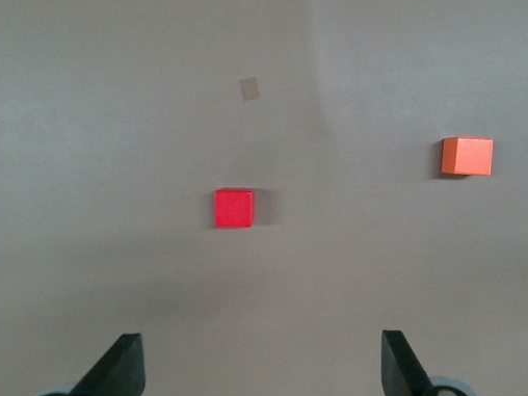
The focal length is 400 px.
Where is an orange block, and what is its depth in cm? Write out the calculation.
Pixel: (468, 154)
Edge pixels: (466, 173), (468, 136)
Span in pixels = sqrt((468 - 466)^2 + (173 - 136)^2) = 37 px
Actual span: about 4.9 cm
Depth = focal length * actual span / span in pixels = 400 * 4.9 / 37 = 53.0 cm
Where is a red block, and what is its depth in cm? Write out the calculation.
Pixel: (235, 203)
Edge pixels: (234, 188), (234, 227)
Span in pixels = 227 - 188 = 39 px
Actual span: about 5.1 cm
Depth = focal length * actual span / span in pixels = 400 * 5.1 / 39 = 52.3 cm
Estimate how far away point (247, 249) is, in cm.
58.3
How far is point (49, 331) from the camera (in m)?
0.589
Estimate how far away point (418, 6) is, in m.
0.553
